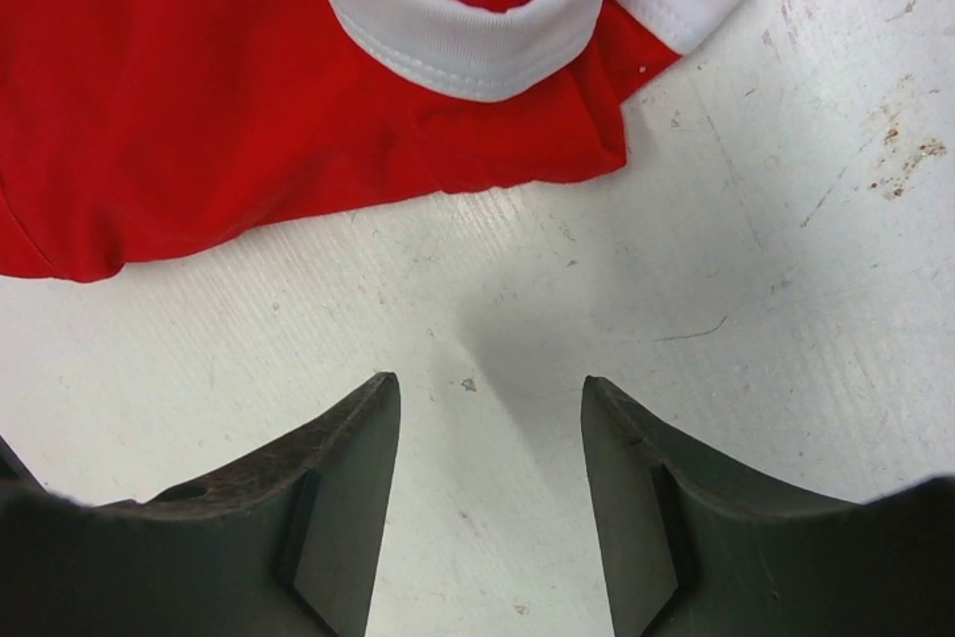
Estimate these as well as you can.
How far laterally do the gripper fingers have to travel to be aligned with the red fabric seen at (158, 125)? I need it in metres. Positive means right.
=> -0.081
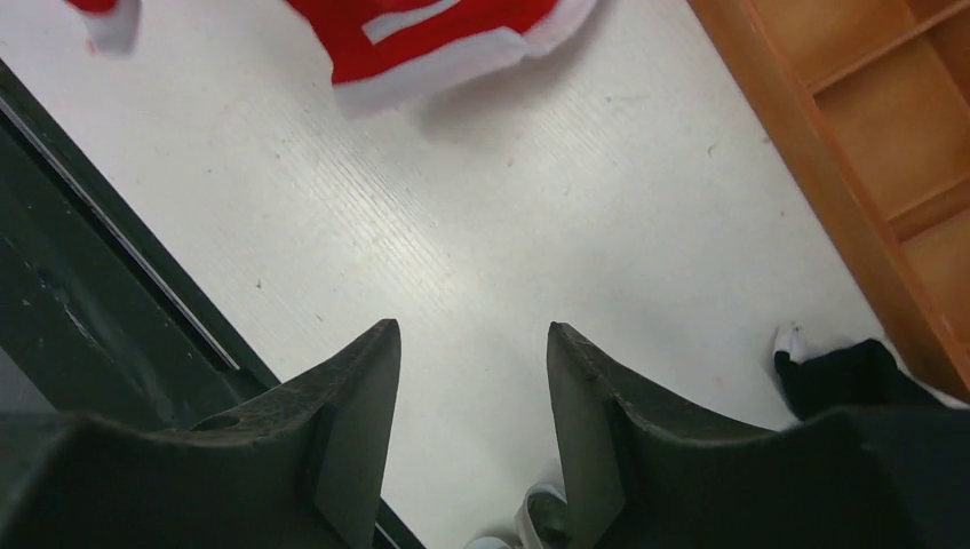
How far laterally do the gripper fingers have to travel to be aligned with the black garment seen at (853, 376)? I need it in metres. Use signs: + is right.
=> +0.198
